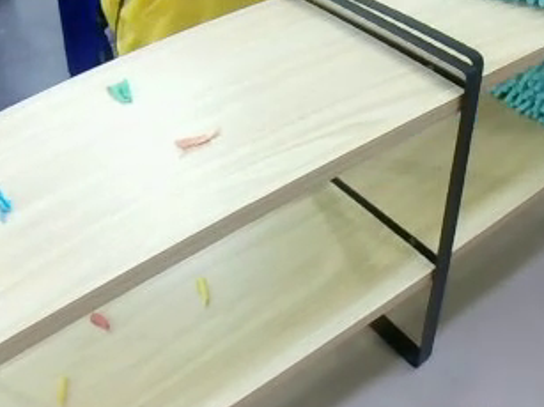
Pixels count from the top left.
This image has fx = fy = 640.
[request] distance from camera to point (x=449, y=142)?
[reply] about 65.6 centimeters
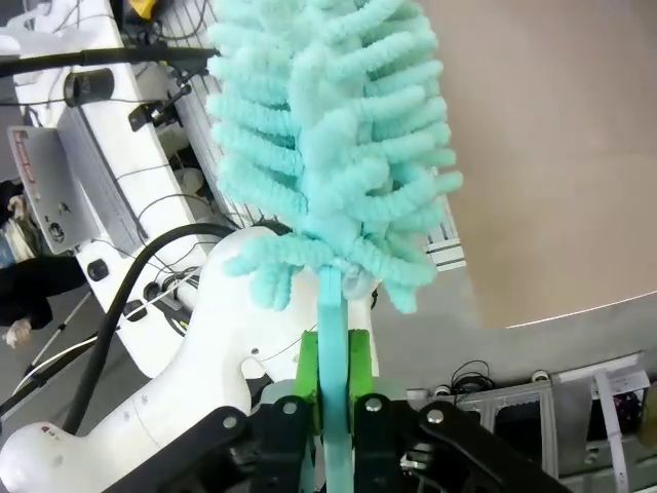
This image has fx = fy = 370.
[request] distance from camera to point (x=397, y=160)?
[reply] about 10.6 centimeters
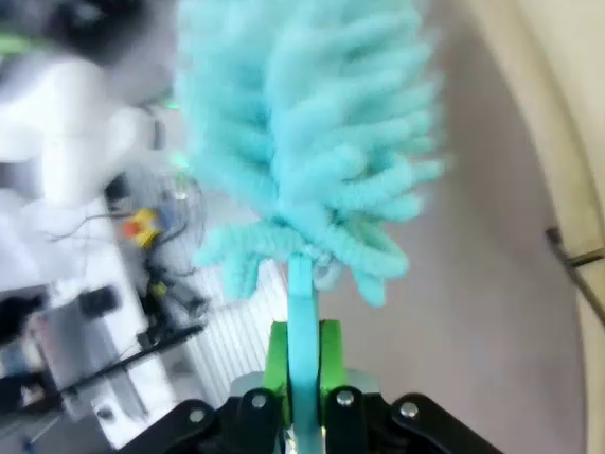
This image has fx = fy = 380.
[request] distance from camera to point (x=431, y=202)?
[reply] about 49.8 centimeters
